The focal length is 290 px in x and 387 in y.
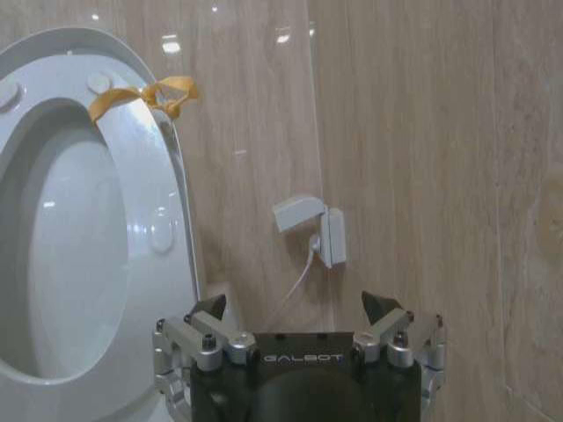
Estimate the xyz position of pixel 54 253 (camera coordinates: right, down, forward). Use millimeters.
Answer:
(-369, 47, 448)

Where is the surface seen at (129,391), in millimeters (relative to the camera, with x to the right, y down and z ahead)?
(-213, 182, 385)

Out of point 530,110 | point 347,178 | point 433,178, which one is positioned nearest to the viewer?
point 530,110

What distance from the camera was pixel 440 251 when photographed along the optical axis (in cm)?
33.6

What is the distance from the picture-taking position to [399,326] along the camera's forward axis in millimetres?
138

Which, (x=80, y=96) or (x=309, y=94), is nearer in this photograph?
(x=80, y=96)

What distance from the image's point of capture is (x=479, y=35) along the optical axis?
0.26m

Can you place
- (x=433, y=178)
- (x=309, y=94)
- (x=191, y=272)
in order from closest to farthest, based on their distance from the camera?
(x=433, y=178)
(x=191, y=272)
(x=309, y=94)

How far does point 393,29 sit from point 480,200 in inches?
8.67

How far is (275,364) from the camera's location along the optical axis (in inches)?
4.75

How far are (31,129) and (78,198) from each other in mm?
99

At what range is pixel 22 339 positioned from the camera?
42.7 centimetres

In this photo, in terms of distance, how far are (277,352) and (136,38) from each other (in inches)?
31.66

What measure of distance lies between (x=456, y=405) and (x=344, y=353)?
0.974 feet

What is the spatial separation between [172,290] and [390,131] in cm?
35.3

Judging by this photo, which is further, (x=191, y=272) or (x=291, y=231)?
(x=291, y=231)

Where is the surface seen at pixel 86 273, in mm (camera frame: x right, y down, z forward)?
(-317, 71, 449)

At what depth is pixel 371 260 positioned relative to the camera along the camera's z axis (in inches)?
20.73

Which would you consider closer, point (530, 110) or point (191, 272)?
point (530, 110)

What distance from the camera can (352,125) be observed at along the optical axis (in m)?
0.56

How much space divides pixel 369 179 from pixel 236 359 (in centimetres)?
43.2

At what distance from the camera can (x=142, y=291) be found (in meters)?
0.38

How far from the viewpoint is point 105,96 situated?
43.0cm
